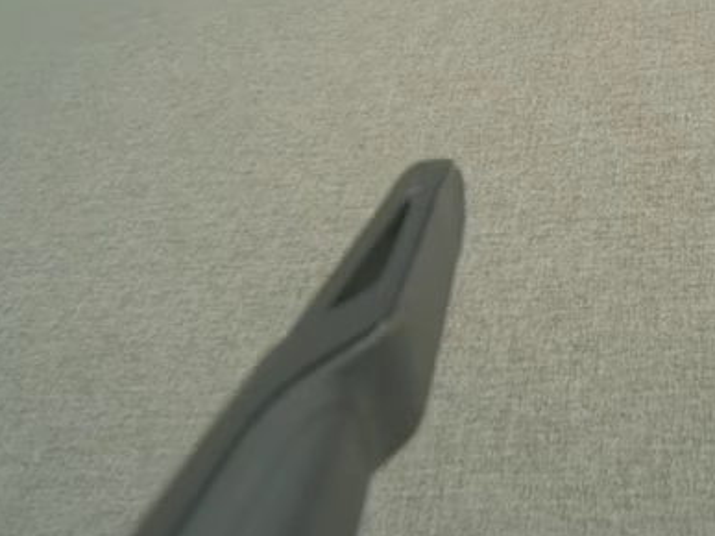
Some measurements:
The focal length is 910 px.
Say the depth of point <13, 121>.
In this image, the depth of point <13, 121> is roughly 43.6 cm.
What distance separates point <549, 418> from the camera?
In camera coordinates, point <549, 418> has a depth of 22.2 cm.
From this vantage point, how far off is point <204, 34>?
From where the picture was taken, point <204, 34> is about 44.1 cm away.
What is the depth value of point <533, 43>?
The camera depth at point <533, 43> is 33.0 cm.
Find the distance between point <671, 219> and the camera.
Measured from the camera, point <671, 219> is 24.4 cm away.
